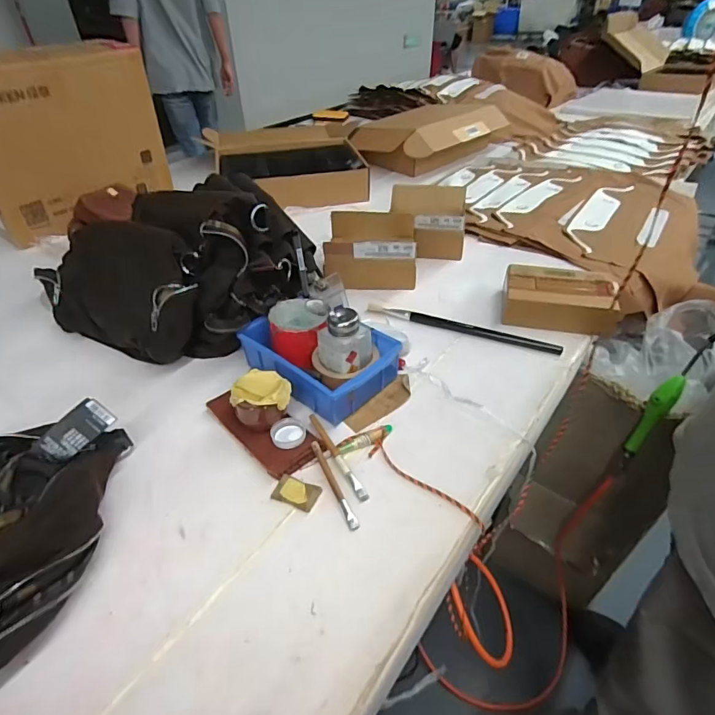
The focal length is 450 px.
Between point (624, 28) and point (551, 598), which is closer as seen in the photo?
point (551, 598)

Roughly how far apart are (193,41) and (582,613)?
8.620 feet

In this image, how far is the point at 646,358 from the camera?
0.727 m

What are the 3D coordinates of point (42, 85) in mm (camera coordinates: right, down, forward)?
(-581, -501, 833)

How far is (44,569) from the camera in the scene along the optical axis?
390mm

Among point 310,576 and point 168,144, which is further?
point 168,144

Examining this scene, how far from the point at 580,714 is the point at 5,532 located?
88.1 centimetres

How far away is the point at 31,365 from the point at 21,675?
0.447 metres

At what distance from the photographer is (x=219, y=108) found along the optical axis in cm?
238.9

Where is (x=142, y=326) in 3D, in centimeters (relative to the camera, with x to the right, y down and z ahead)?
(-29.0, -4.2, 61.0)

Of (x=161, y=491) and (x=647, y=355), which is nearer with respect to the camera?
(x=161, y=491)

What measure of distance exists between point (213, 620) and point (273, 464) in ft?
0.530

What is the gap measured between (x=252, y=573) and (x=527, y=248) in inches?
30.04

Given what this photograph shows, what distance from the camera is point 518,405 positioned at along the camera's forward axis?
22.90 inches

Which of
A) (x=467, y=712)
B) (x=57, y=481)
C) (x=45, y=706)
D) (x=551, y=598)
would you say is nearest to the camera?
(x=45, y=706)

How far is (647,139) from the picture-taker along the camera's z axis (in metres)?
1.235

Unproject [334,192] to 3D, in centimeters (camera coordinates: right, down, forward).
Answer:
(-5.4, -38.6, 105.7)

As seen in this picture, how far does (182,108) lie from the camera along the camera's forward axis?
2.217m

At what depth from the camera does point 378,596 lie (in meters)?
0.405

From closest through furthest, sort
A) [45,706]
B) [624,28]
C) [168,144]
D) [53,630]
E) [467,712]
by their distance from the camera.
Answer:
[45,706]
[53,630]
[467,712]
[624,28]
[168,144]

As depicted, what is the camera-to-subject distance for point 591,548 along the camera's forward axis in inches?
35.20

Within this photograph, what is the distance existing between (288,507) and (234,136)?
1280 mm

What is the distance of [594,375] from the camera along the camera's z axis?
704mm
